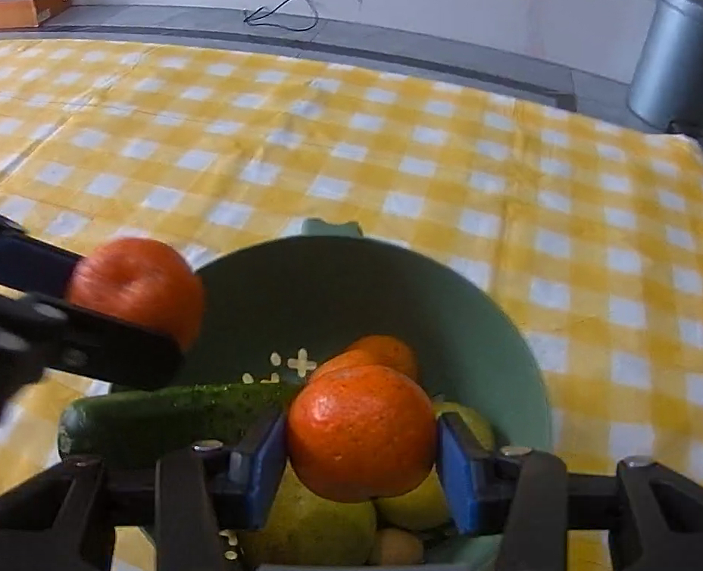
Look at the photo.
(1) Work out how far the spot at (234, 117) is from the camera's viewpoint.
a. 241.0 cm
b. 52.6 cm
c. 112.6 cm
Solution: b
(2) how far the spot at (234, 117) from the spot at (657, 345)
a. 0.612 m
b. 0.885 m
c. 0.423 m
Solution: c
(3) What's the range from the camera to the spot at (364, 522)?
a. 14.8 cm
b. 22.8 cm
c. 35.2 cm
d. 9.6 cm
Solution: b
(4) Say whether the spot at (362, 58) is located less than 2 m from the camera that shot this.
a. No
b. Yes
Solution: b
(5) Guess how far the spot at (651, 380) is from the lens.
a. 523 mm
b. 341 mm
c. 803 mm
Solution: b
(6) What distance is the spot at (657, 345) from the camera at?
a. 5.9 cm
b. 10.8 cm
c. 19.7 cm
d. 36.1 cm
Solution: d
